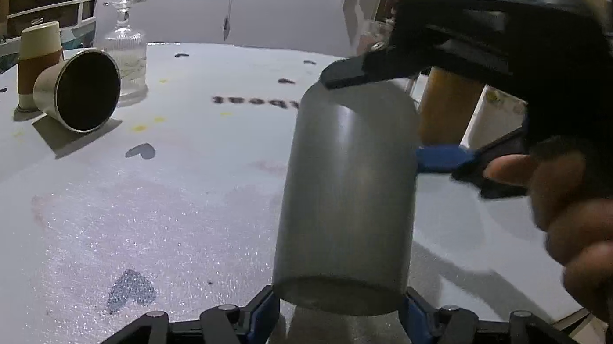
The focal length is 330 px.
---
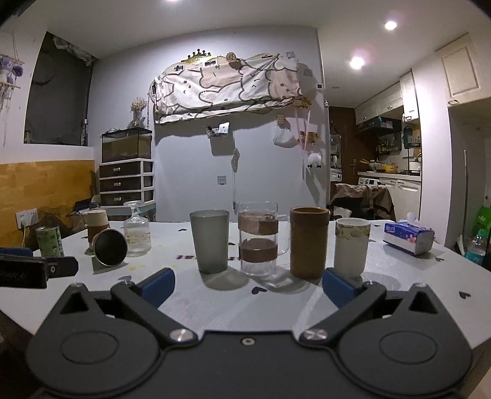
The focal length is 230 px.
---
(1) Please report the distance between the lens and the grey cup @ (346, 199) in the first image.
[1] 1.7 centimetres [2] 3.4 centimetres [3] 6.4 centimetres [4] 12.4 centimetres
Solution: 4
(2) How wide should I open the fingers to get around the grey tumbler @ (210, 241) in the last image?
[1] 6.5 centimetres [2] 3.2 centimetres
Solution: 1
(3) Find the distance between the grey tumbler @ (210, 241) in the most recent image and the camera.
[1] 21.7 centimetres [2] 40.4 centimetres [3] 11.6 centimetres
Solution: 2
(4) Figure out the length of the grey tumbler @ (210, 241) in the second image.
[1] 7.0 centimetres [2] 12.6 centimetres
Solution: 2
